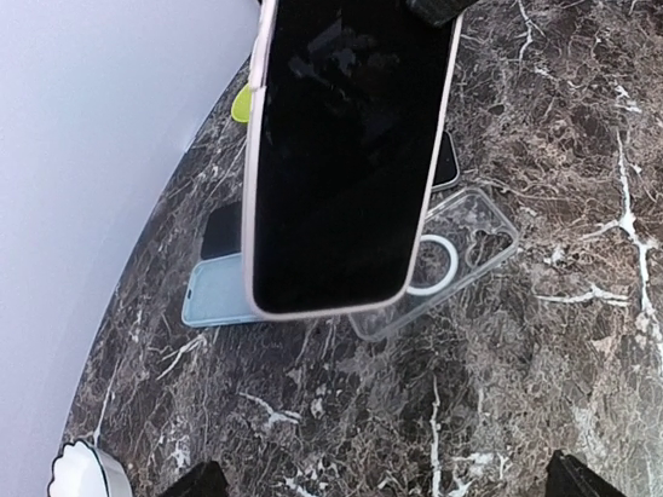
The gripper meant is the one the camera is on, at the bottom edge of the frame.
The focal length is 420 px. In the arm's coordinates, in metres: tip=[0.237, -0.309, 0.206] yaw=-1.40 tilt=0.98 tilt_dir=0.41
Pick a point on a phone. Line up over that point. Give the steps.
Phone: pixel (351, 73)
Going straight down, the gripper lands at: (482, 480)
Gap right in the picture ≈ 0.001 m
Gap up in the picture ≈ 0.122 m
Picture right, in the arm's axes = (cos(yaw), sin(yaw)) = (cos(-1.40), sin(-1.40)) = (0.170, -0.985)
Picture up, in the arm's axes = (-sin(yaw), cos(yaw)) = (0.985, 0.170)
Move = gap right × picture right + gap up × picture up = 0.001 × (0.170, -0.985) + 0.122 × (0.985, 0.170) = (0.120, 0.020) m
New position = tip + move = (0.237, -0.309) + (0.120, 0.020) = (0.357, -0.289) m
Distance to move = √(0.120² + 0.020²) = 0.122 m
Lined up already (within 0.02 m)? 0.122 ≥ 0.02, so no
